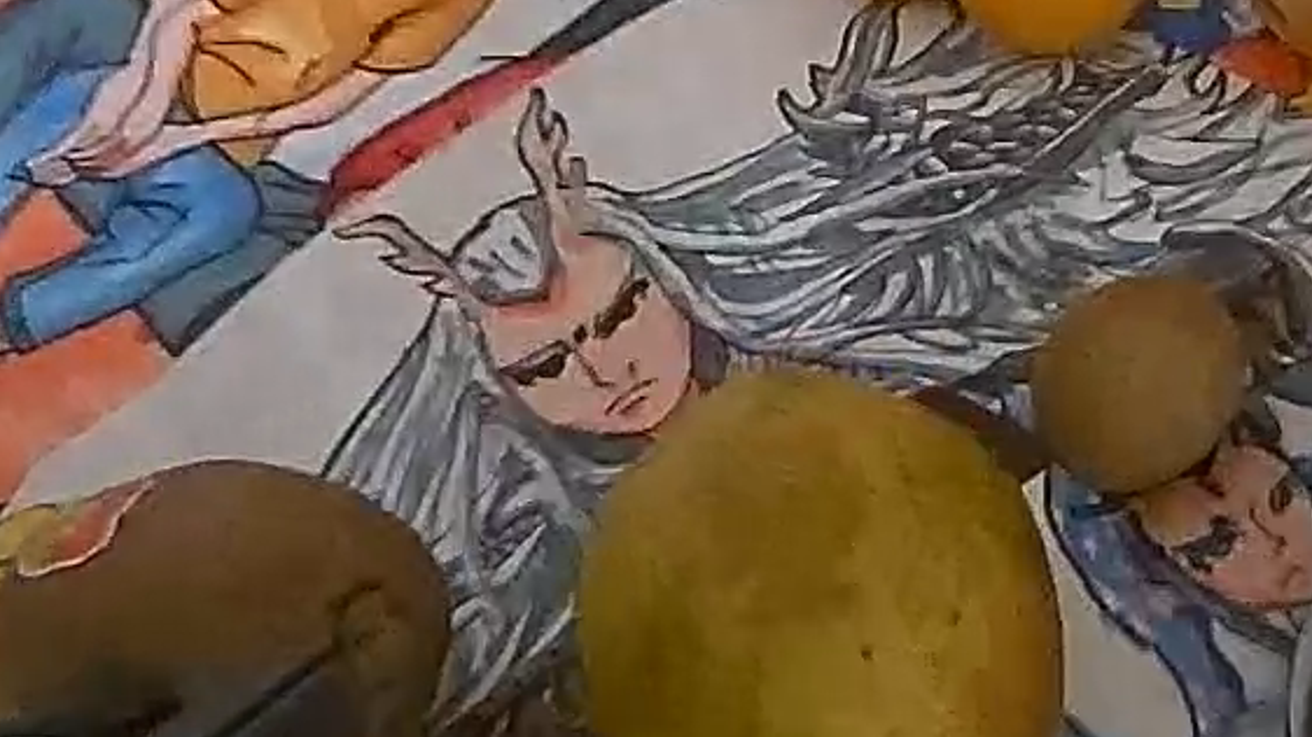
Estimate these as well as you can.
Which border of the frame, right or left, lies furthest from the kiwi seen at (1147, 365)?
left

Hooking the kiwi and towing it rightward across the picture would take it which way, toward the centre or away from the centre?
away from the centre

